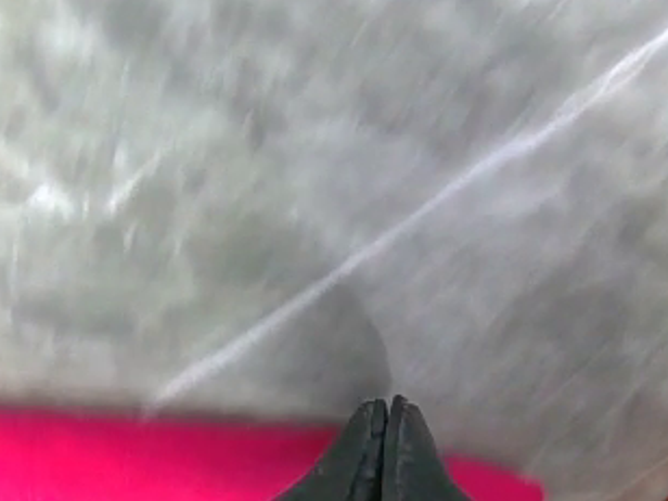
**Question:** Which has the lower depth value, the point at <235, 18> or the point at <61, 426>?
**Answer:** point at <235, 18>

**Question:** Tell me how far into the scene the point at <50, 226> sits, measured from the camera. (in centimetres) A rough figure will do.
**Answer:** 12

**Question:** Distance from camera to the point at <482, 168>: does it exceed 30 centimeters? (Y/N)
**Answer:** N.

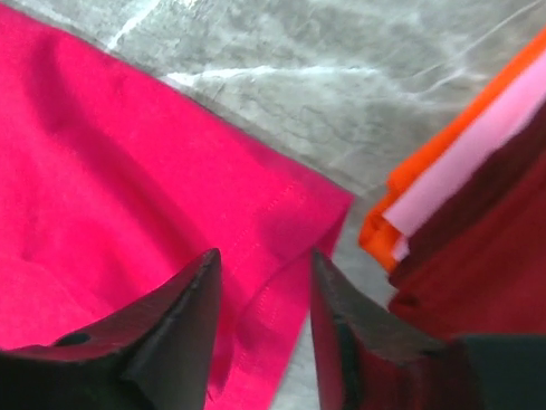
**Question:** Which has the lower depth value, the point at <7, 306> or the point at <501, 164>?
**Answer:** point at <501, 164>

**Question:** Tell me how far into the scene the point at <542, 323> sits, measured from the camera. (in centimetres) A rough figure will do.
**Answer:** 10

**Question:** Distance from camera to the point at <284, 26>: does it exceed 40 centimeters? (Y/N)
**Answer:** N.

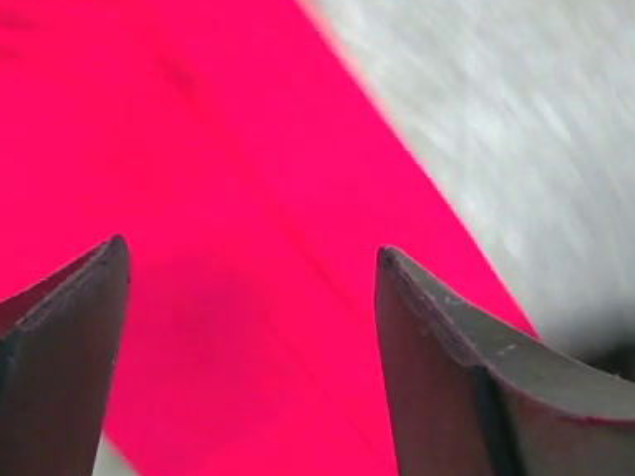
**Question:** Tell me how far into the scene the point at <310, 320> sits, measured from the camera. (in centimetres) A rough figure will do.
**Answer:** 39

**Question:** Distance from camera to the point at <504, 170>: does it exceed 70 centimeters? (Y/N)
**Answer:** N.

